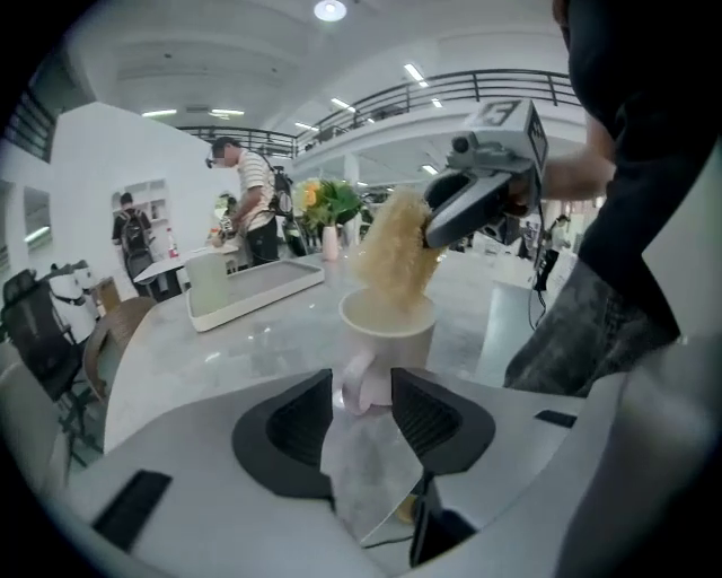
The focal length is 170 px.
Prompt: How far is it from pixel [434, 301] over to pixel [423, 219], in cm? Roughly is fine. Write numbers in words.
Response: twenty-four centimetres

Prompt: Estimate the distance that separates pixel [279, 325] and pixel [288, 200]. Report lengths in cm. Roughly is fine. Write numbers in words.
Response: one hundred twenty-four centimetres

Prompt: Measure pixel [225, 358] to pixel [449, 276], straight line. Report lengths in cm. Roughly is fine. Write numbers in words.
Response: fifty-four centimetres

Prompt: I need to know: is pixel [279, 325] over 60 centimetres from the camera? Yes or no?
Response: no

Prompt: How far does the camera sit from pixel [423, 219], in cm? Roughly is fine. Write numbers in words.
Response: twelve centimetres

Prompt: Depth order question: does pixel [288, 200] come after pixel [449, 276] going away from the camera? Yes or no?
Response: yes

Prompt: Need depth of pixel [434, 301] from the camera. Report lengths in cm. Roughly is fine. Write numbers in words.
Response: thirty-three centimetres

